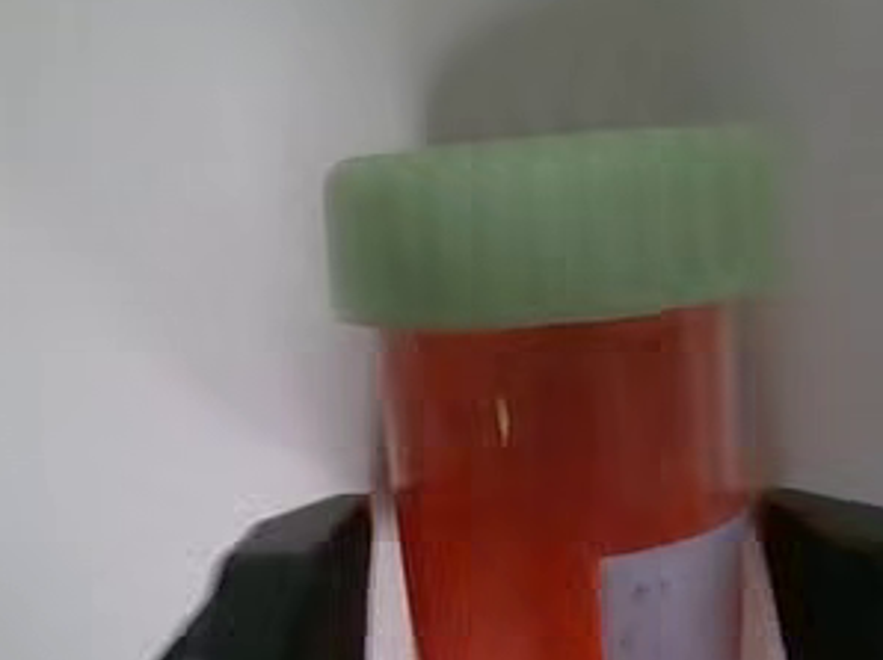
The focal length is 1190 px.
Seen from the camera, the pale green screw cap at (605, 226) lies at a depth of 8.6 cm.
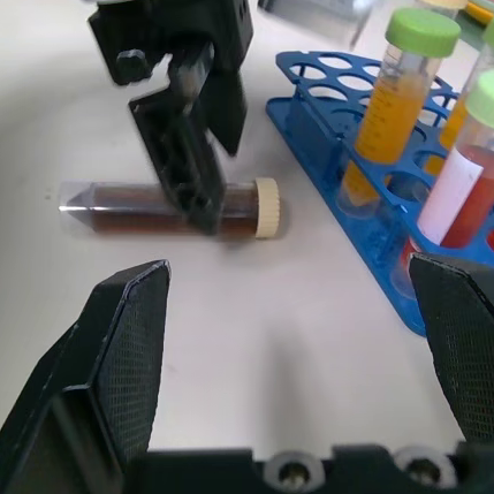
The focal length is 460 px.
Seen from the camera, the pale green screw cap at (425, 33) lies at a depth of 20.1 cm.
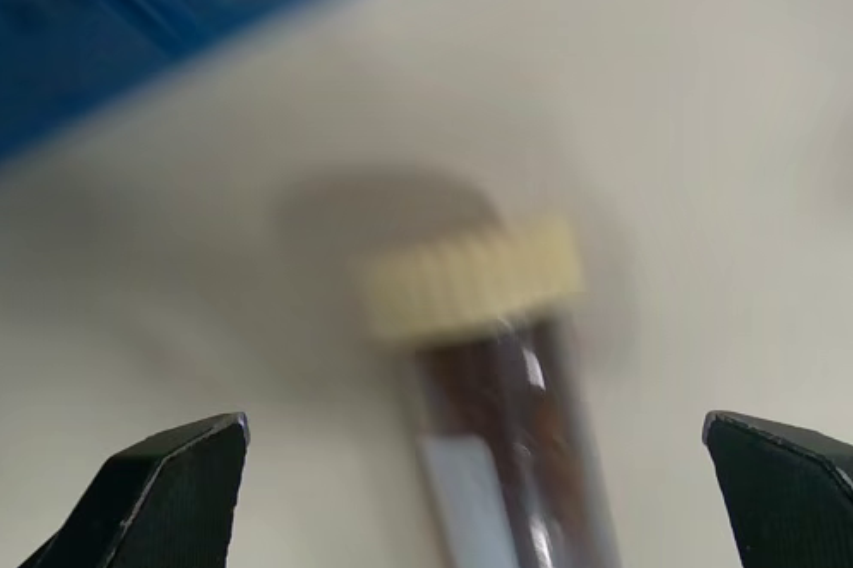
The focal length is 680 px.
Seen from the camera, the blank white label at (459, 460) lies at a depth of 11.3 cm.
